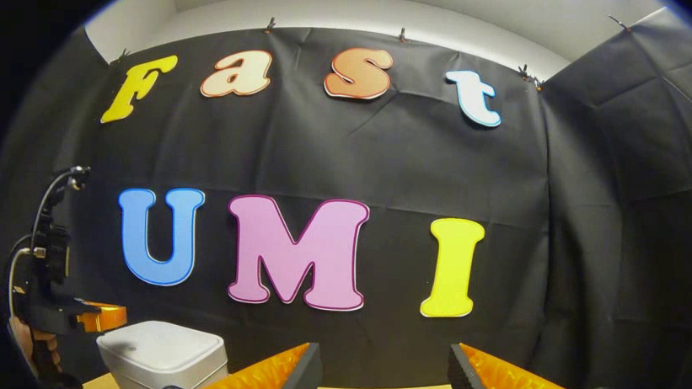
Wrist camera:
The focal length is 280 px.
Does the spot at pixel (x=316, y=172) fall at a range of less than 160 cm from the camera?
Yes.
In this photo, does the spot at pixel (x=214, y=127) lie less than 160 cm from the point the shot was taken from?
Yes.
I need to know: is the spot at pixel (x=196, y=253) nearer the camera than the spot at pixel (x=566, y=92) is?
Yes.
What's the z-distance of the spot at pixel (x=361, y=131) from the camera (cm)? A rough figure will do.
70
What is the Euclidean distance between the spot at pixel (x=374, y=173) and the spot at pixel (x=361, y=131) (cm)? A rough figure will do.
14
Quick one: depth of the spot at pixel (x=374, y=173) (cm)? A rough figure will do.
67
